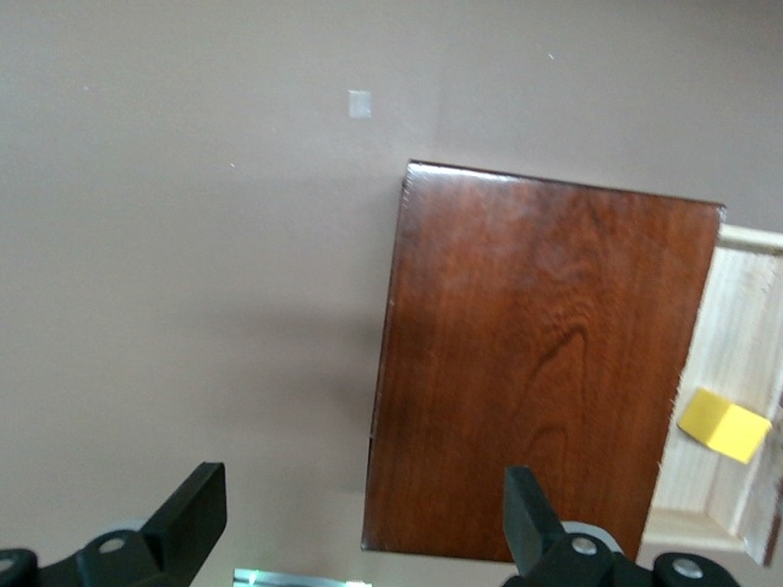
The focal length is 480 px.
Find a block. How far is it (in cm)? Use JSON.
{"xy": [724, 423], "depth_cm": 46.1}
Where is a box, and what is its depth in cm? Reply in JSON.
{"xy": [537, 367], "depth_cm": 39.7}
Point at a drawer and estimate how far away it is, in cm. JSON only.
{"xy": [735, 318], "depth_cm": 49.2}
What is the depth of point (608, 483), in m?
0.42
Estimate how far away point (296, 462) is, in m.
0.64
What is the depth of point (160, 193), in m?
0.57
